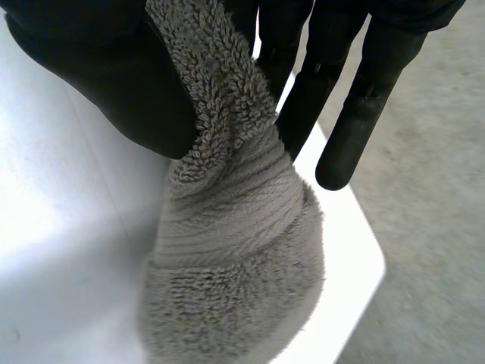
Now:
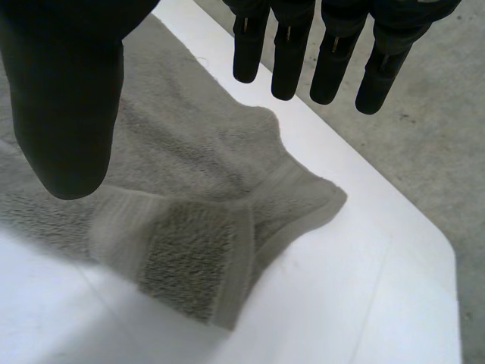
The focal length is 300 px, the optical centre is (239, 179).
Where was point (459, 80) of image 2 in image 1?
[438, 138]
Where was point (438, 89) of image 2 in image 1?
[420, 140]
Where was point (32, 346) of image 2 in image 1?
[77, 231]
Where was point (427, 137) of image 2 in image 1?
[398, 175]
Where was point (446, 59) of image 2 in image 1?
[434, 118]
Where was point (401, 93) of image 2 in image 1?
[391, 132]
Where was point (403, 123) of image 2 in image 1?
[384, 158]
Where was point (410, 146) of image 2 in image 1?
[383, 178]
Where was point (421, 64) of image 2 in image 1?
[414, 115]
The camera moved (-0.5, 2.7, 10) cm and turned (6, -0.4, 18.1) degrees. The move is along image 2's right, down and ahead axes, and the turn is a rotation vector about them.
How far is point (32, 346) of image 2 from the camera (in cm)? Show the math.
Same point in image 1: (77, 231)
Lens distortion: small
Corrected for the turn = (77, 231) rotated by (-6, 0.4, -18.1) degrees = (104, 313)
Disparity in x = 104 - 32 = 72 px
Pixels from centre = 104 - 239 = -135 px
Depth = (focal length * move right - pixels from centre * move ahead) / disparity = (300 * (-0.5) - (-135) * 10) / 72 = (-150 - (-1350)) / 72 = 1200 / 72 = 16.7 cm
